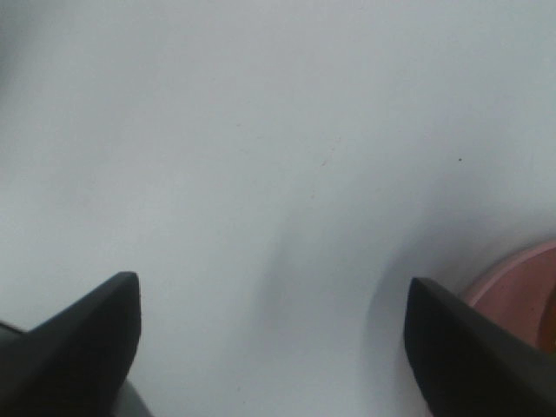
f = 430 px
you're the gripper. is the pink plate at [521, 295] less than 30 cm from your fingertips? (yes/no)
yes

